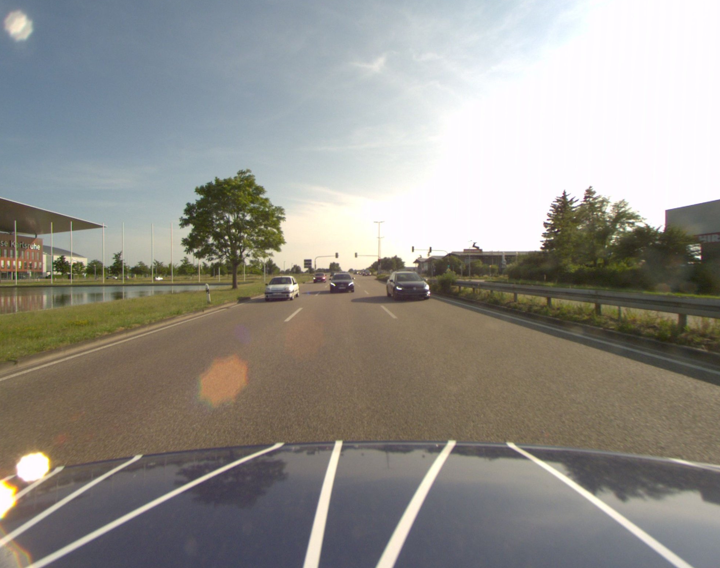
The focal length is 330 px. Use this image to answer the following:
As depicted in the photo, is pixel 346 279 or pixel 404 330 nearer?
pixel 404 330

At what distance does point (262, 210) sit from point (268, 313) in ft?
74.4

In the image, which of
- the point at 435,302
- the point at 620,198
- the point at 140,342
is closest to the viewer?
the point at 140,342

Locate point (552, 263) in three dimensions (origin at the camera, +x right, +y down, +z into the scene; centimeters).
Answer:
(3116, -340, 5696)

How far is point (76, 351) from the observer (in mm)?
6966

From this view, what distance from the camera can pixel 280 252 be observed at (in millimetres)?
39029

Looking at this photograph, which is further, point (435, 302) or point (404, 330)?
point (435, 302)

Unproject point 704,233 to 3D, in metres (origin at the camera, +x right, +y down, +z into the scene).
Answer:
(36.67, -5.51, 38.32)

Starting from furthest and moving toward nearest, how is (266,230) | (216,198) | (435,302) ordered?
(266,230)
(216,198)
(435,302)

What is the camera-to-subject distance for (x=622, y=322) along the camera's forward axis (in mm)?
7736

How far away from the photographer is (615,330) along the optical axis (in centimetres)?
767

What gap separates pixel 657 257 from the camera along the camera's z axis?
3327 cm

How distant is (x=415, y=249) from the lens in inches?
2571

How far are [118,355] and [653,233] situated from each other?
41988mm

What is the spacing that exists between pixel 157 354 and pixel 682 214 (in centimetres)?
5381

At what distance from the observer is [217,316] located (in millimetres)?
13321

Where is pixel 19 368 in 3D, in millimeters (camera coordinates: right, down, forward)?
(-6197, 1531, 5696)

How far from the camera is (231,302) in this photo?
57.6 ft

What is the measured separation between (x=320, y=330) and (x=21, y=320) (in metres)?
13.8

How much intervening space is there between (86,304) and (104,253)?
54705 mm

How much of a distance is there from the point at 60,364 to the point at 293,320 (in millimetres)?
6459

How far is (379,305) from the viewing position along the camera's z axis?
15.9 meters

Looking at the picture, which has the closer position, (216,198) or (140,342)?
(140,342)
